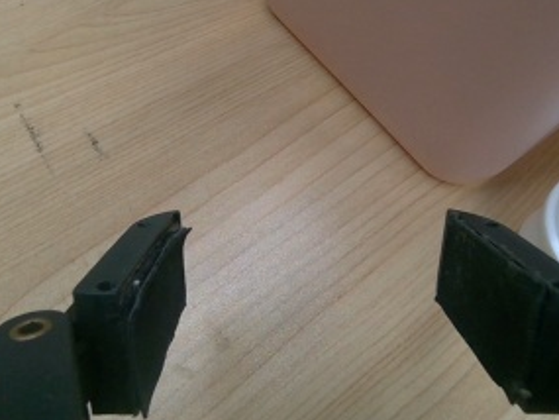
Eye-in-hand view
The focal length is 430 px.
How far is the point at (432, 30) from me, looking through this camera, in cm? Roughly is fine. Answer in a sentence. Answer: The distance from the camera to the point at (432, 30) is 15 cm.
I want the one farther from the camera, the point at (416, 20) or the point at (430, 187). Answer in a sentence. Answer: Of the point at (416, 20) and the point at (430, 187), the one with the larger depth is the point at (430, 187).
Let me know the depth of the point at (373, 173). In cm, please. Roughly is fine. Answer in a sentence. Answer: The camera sees the point at (373, 173) at a depth of 18 cm.
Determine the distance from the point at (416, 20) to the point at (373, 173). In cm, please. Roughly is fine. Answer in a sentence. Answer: A string stretched from the point at (416, 20) to the point at (373, 173) would measure 6 cm.
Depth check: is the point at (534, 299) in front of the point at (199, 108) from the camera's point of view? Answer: yes
